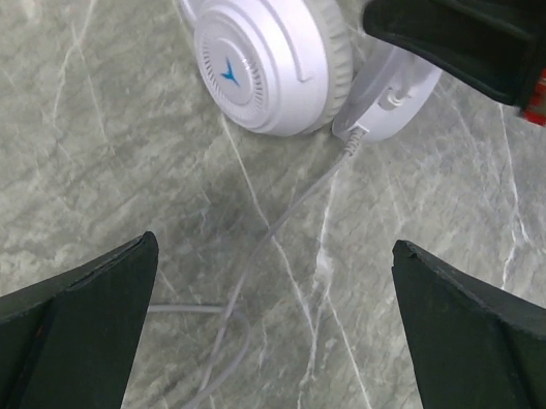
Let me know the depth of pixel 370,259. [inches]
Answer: approximately 11.9 inches
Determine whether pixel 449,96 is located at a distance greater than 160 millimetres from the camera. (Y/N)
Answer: Y
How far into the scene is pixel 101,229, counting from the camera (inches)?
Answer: approximately 9.5 inches
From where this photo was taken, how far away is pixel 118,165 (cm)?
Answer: approximately 25.1 centimetres
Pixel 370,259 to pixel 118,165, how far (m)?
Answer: approximately 0.187 metres
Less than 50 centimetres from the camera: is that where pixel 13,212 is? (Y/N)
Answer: Y
